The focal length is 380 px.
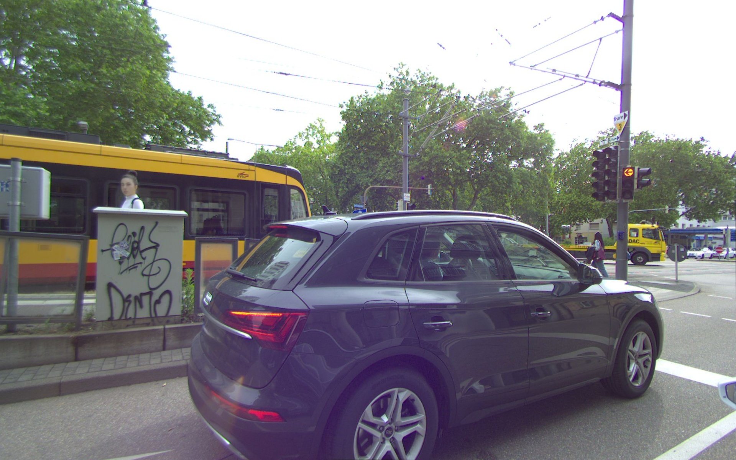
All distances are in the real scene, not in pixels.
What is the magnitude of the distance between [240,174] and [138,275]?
6.53m

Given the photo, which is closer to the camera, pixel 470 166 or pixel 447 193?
pixel 470 166

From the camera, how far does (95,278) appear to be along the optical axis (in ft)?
12.8

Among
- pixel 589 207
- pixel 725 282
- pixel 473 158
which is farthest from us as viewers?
pixel 589 207

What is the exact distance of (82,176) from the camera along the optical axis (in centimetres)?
852

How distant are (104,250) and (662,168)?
238ft

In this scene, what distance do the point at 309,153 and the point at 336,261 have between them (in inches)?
2079

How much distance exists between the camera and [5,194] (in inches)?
142

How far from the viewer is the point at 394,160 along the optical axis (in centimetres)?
4367

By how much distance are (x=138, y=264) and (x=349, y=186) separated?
48532 mm

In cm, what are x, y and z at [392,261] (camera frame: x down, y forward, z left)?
(17, 237, -13)

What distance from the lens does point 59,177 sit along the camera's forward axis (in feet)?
27.3

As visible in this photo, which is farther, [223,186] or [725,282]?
[725,282]

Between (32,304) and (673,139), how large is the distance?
76.3 meters

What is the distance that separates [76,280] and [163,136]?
30.8m

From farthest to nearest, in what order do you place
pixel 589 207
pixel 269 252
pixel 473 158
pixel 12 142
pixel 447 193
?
pixel 589 207 → pixel 447 193 → pixel 473 158 → pixel 12 142 → pixel 269 252

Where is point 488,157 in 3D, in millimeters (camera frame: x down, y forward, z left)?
(-7151, 37296, -11615)

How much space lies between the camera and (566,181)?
75134 mm

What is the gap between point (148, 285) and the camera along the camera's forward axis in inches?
163

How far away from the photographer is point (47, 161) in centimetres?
819

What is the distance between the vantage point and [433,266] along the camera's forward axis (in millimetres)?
3640

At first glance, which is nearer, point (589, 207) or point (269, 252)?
point (269, 252)

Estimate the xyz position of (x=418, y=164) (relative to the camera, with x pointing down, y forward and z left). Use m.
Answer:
(-6.35, 36.64, -4.57)
